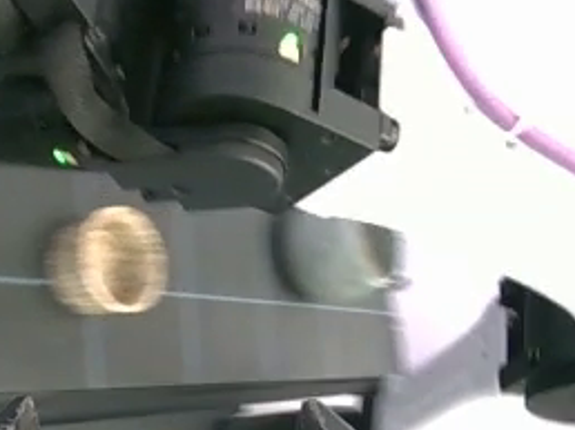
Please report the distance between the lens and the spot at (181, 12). About 286 mm.
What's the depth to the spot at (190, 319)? About 690 mm.
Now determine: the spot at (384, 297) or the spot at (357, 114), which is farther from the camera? The spot at (384, 297).
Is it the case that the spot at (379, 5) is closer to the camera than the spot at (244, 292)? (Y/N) Y.
